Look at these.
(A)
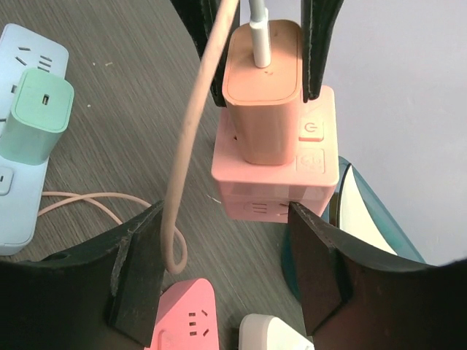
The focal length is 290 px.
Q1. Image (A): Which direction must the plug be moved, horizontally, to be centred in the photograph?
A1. right

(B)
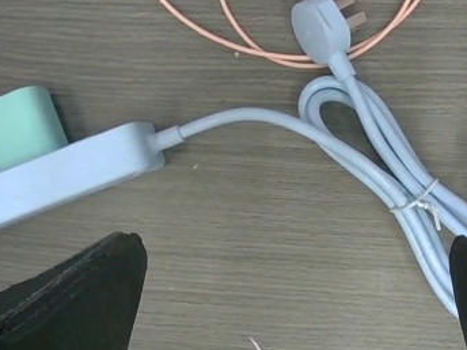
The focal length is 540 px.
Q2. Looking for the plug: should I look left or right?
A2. right

